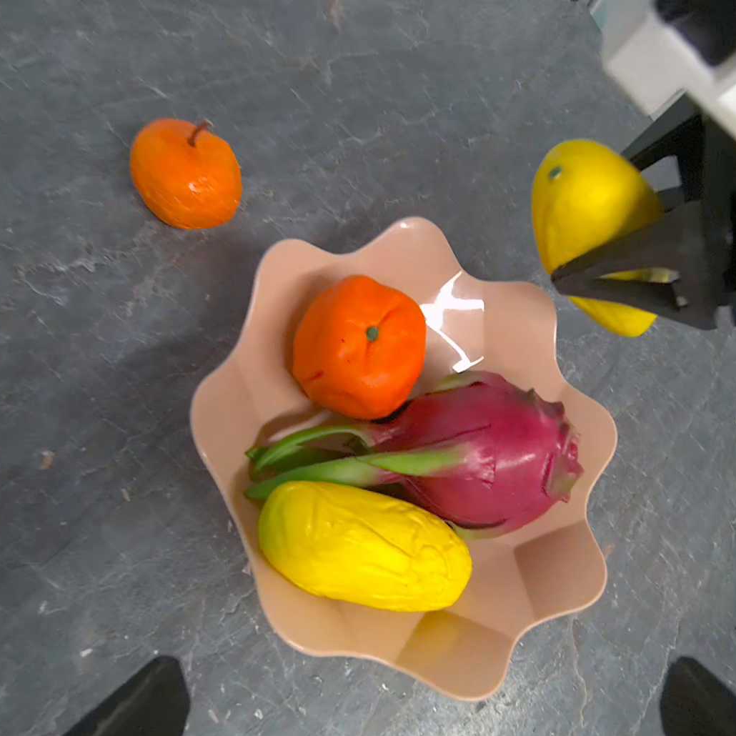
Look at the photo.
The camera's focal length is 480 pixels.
To crop the tangerine at (358, 345) out of the photo while keeping the yellow fruit at (365, 545), which edge should you trim from: bottom or top? top
If the robot collected items in top-down order as shown in the photo, which of the tangerine at (358, 345) or the yellow fruit at (365, 545) would be collected later? the yellow fruit
Could the gripper sweep through the whole left half of the photo and hit the dragon fruit at (485, 452)? no
Which side should I shove the dragon fruit at (485, 452) from, left or right, so it slides out of the frame across the closer side edge? left
